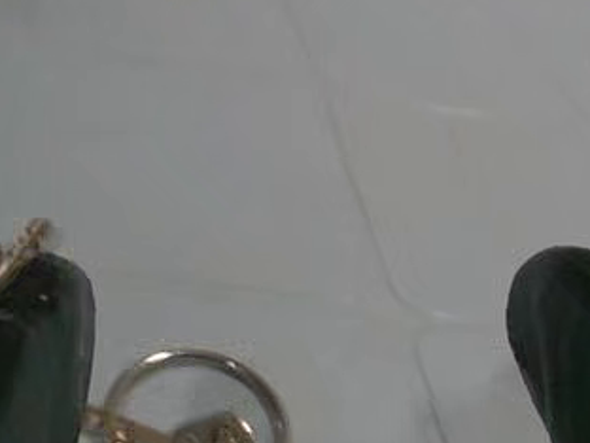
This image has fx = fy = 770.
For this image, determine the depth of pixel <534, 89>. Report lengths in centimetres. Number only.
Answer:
32.5
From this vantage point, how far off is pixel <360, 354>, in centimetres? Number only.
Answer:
19.4
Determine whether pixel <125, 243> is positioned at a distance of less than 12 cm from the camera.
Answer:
No.
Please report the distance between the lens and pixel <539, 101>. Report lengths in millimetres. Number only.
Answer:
318
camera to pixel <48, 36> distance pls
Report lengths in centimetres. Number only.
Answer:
28.2
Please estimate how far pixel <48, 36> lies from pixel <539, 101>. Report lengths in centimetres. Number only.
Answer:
19.6
